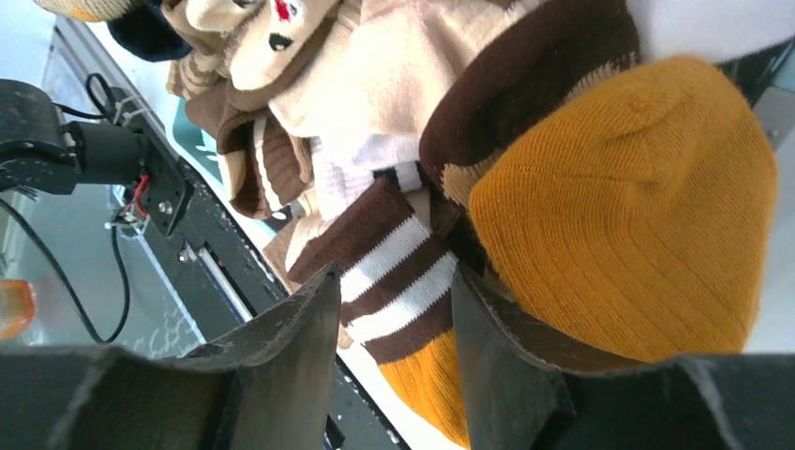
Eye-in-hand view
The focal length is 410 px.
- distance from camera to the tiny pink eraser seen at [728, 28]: tiny pink eraser not found
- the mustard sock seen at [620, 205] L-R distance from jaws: right by 5.6cm
